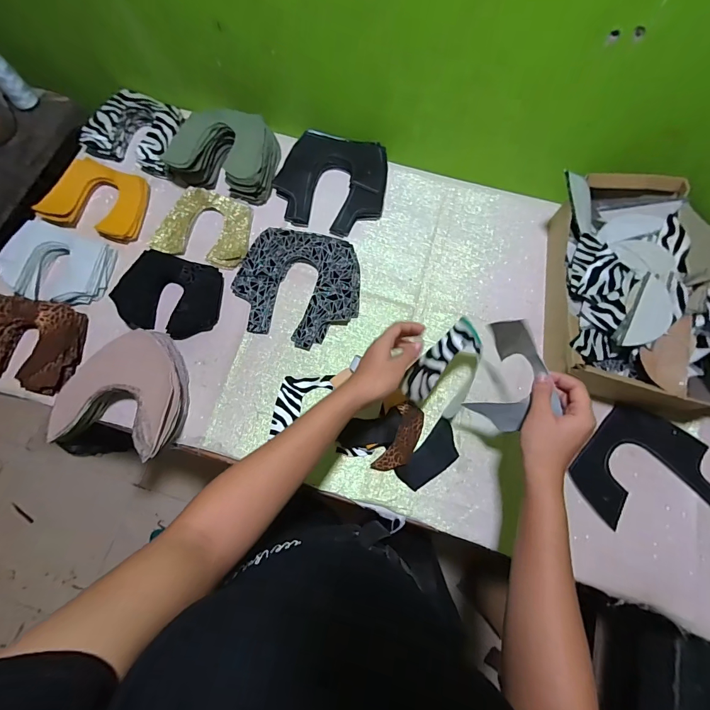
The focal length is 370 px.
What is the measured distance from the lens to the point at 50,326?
58.4cm

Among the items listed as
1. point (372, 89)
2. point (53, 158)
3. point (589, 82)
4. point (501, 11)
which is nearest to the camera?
point (501, 11)

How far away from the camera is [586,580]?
0.523m

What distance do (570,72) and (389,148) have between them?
313 millimetres

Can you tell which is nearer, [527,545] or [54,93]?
[527,545]

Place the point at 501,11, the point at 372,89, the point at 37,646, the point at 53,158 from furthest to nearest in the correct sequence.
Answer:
the point at 53,158
the point at 372,89
the point at 501,11
the point at 37,646

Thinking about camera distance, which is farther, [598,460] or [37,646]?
[598,460]

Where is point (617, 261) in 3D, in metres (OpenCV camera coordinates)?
(0.386, -0.137, 0.550)

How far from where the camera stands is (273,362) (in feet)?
1.960

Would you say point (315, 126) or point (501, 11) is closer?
point (501, 11)

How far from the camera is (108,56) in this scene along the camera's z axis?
0.700m

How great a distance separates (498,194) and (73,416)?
2.570ft

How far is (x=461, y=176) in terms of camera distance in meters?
0.729

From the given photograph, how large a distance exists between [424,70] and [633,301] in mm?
451

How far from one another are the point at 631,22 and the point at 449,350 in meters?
0.439

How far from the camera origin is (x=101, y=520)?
4.048 feet

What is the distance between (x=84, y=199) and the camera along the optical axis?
658mm

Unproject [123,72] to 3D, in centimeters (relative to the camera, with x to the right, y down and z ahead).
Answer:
(-44.2, -53.9, 71.5)

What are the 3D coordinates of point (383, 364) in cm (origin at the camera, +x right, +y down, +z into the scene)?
(3.4, 1.1, 43.8)

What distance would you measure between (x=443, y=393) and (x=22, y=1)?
1.027 meters

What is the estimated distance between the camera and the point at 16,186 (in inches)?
28.60

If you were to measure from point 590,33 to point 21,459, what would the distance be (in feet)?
5.816

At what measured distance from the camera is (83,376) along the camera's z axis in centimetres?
53.8
